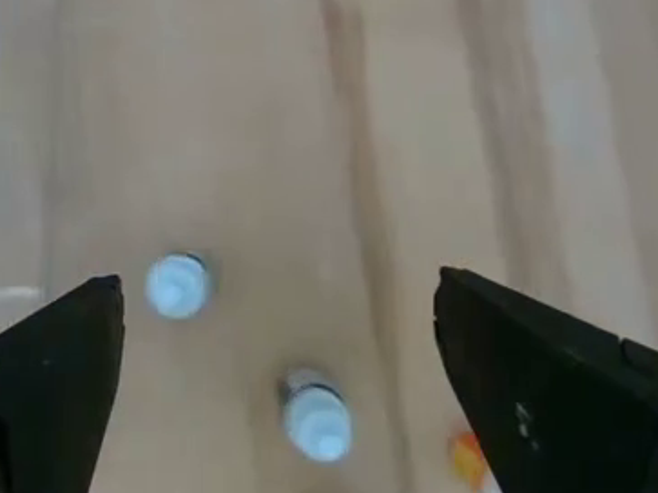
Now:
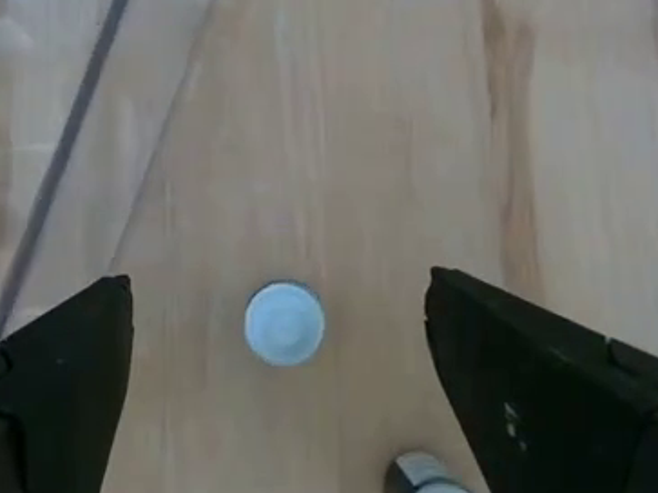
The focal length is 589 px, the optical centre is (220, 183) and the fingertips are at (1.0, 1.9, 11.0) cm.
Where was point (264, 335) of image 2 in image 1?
[162, 295]
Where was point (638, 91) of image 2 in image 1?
[449, 60]
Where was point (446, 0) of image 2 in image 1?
out of view
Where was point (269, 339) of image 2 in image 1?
[165, 298]
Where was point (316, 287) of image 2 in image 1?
[202, 252]
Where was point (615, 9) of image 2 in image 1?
out of view
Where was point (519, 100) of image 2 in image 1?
[357, 75]
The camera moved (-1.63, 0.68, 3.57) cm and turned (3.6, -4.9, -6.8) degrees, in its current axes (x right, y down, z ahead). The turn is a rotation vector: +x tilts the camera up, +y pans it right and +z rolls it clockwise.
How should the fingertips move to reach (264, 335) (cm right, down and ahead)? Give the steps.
Same point in image 1: (162, 295)
Lens distortion: small
With the camera's turn undone = (162, 295) rotated by (-3.6, 4.9, 6.8) degrees = (197, 328)
Parallax in x = 197 - 264 = -67 px
Pixels from centre = 197 - 220 = -23 px
Depth = (focal length × move right - pixels from centre × move ahead) / parallax = (589 × (-1.63) - (-23) × 3.57) / (-67) = (-960.07 - (-82.11)) / (-67) = -877.96 / (-67) = 13.1 cm
Right of the camera = (x - centre x) × depth / focal length = (264 - 220) × 13.1 / 589 = 1.0 cm
Down from the camera = (y - centre y) × depth / focal length = (335 - 183) × 13.1 / 589 = 3.4 cm
From the fingertips = (right, down, depth) - fingertips = (1.0, 3.4, 13.1) - (1.0, 1.9, 11.0) = (0.0, 1.5, 2.1) cm
If I closed now, would that point be between the fingertips? no
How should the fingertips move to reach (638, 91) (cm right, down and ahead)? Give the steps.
Same point in image 1: (449, 60)
Lens distortion: small
With the camera's turn undone = (449, 60) rotated by (-3.6, 4.9, 6.8) degrees = (518, 126)
Parallax in x = 518 - 638 = -120 px
Pixels from centre = 518 - 220 = 298 px
Depth = (focal length × move right - pixels from centre × move ahead) / parallax = (589 × (-1.63) - 298 × 3.57) / (-120) = (-960.07 - 1063.86) / (-120) = -2023.93 / (-120) = 16.9 cm
Right of the camera ≈ 12.2 cm
Down from the camera ≈ -2.6 cm
From the fingertips = (right, down, depth) - fingertips = (12.2, -2.6, 16.9) - (1.0, 1.9, 11.0) = (11.2, -4.5, 5.9) cm
If I closed now, would that point be between the fingertips? no
